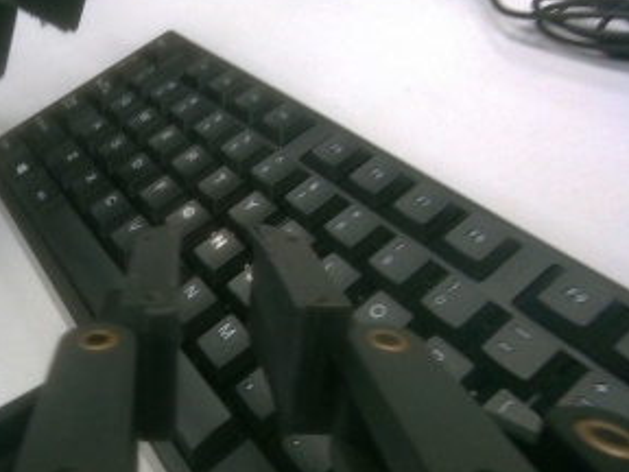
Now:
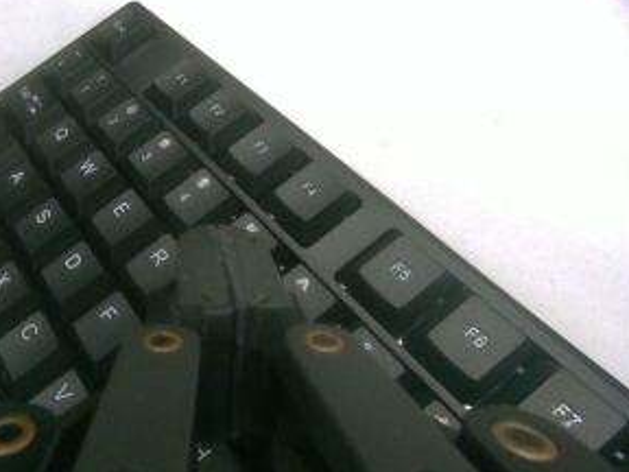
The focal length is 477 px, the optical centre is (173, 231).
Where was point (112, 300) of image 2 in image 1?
[163, 180]
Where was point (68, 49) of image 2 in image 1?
[129, 57]
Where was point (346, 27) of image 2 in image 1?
[312, 45]
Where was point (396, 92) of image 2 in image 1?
[344, 79]
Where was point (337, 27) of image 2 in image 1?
[306, 45]
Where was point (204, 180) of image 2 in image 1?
[218, 116]
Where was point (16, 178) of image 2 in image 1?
[96, 126]
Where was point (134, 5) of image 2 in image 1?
[171, 31]
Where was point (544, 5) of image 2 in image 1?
[439, 27]
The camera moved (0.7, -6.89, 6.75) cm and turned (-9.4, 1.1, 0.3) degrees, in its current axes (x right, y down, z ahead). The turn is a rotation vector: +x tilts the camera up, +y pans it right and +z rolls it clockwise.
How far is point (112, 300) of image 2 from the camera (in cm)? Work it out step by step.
Match in image 1: (163, 180)
Lens distortion: small
With the camera's turn undone = (163, 180) rotated by (9.4, -1.1, -0.3) degrees = (153, 99)
Disparity in y = 99 - 300 = -201 px
Pixels from centre = 99 - 231 = -132 px
Depth = (focal length * move down - pixels from centre * move ahead) / disparity = (477 * (-6.89) - (-132) * 6.75) / (-201) = (-3286.53 - (-891)) / (-201) = -2395.53 / (-201) = 11.9 cm
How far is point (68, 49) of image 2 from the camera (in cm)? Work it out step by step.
Match in image 1: (129, 57)
Lens distortion: small
With the camera's turn undone = (129, 57) rotated by (9.4, -1.1, -0.3) degrees = (115, -38)
Disparity in y = -38 - 49 = -87 px
Pixels from centre = -38 - 231 = -269 px
Depth = (focal length * move down - pixels from centre * move ahead) / disparity = (477 * (-6.89) - (-269) * 6.75) / (-87) = (-3286.53 - (-1815.75)) / (-87) = -1470.78 / (-87) = 16.9 cm
